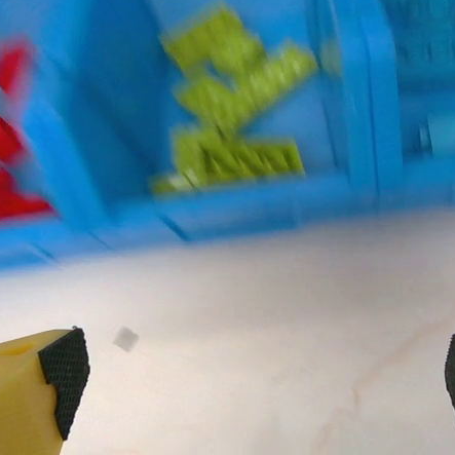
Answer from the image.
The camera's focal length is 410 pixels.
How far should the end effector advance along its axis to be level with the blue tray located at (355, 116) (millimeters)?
approx. 110 millimeters
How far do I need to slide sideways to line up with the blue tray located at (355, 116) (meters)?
right: 0.04 meters
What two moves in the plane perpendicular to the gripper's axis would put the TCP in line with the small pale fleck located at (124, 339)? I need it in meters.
left: 0.08 meters, down: 0.11 meters
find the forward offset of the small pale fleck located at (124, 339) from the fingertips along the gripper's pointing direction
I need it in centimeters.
approx. 11 centimeters
